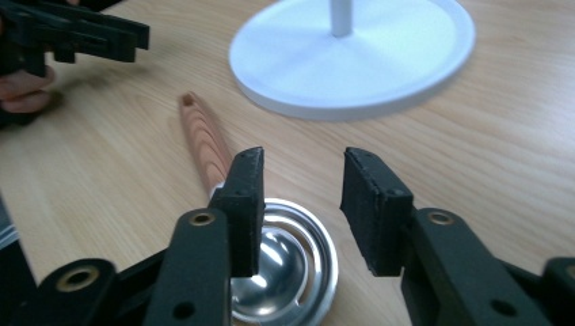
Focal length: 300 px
**Question:** Would the spot at pixel 42,136 be more than 0.6m from the camera in this shot?
**Answer:** No

**Question:** Is the camera closer to the spot at pixel 490,103 than to the spot at pixel 517,272?
**Answer:** No

**Question:** Could you check which is nearer to the camera, the spot at pixel 133,201 or the spot at pixel 419,296?
**Answer:** spot at pixel 419,296

**Question:** I want to know how far the spot at pixel 539,52 is from the camera. I need it in metres.
**Answer:** 0.218

**Question:** Based on this photo, what's the distance between the spot at pixel 42,136 and the spot at pixel 539,52, in metres?
**Answer:** 0.412

